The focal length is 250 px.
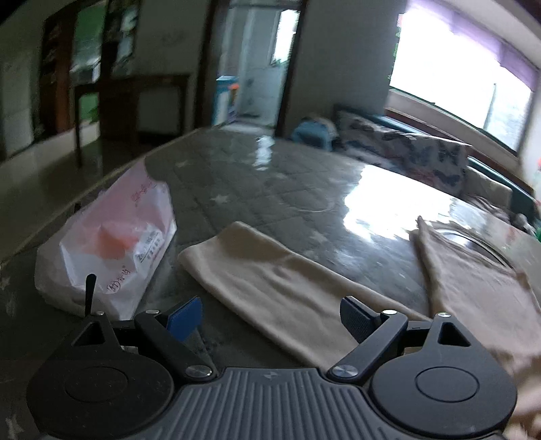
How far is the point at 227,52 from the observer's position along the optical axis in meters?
3.179

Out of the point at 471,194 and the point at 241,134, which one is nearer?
the point at 241,134

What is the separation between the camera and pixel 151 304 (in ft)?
0.540

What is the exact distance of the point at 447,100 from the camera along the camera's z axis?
1.923m

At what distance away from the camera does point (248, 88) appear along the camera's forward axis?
372.2 cm

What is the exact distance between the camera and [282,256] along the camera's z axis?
0.221 m

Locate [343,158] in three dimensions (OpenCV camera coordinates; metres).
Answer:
(0.164, -0.186, 0.547)

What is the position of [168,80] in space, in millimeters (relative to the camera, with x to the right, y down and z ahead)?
(-836, -1274, 1613)

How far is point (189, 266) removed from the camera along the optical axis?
0.191 m

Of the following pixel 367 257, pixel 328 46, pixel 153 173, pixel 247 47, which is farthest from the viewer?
pixel 247 47

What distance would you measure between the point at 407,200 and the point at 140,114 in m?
2.591

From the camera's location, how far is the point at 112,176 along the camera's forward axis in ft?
1.015

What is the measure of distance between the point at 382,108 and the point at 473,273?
1.875 m

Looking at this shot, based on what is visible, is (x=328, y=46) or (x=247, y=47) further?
(x=247, y=47)

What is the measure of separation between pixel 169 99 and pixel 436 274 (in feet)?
8.135

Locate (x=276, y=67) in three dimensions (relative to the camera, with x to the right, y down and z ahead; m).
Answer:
(0.061, -2.736, 3.366)

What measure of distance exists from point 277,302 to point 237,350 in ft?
0.159

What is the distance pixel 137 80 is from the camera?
1.283 meters

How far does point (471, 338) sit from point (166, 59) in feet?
8.628

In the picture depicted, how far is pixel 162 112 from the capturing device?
205.1 cm

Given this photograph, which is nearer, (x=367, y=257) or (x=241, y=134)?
(x=367, y=257)

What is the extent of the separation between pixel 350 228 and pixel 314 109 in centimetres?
183.9

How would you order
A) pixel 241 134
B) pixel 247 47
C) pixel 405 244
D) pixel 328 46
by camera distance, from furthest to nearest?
pixel 247 47 > pixel 328 46 > pixel 241 134 > pixel 405 244
